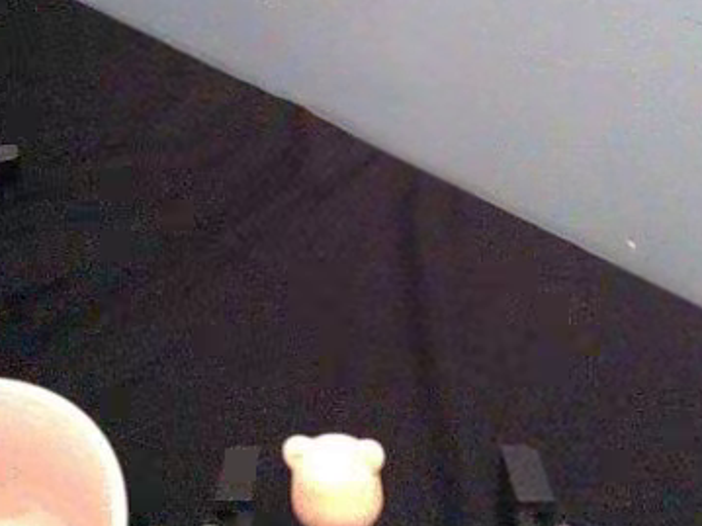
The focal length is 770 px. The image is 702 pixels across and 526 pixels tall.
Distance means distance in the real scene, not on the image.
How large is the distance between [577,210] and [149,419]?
10.27 inches

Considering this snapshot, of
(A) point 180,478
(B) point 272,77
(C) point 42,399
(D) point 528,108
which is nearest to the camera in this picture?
(C) point 42,399

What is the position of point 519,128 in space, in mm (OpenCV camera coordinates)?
(97, -78, 442)

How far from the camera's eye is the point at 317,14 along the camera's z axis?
50.1 centimetres

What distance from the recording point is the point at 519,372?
0.376m

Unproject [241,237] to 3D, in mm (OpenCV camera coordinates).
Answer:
(-63, -15, 446)

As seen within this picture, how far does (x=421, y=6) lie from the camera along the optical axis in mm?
442

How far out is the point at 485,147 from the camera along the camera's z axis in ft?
1.528

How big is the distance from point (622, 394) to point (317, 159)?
0.240 m

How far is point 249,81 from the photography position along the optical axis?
0.583 meters

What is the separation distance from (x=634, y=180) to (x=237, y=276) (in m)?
0.219

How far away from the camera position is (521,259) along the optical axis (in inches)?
17.11

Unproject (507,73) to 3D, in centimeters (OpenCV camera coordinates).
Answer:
(8.8, -10.6, 42.8)

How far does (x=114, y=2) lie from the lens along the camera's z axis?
2.146 ft

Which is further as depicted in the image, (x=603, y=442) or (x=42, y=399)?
(x=603, y=442)

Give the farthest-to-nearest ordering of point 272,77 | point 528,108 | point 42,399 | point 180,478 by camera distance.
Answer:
point 272,77 > point 528,108 > point 180,478 > point 42,399

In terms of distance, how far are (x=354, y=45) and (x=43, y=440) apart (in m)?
0.319

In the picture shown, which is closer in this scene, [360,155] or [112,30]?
[360,155]

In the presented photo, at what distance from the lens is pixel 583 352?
0.386 meters

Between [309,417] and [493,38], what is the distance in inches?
8.97

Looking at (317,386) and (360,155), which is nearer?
(317,386)

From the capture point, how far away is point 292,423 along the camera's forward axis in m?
0.354

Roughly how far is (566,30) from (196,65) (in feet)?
1.022
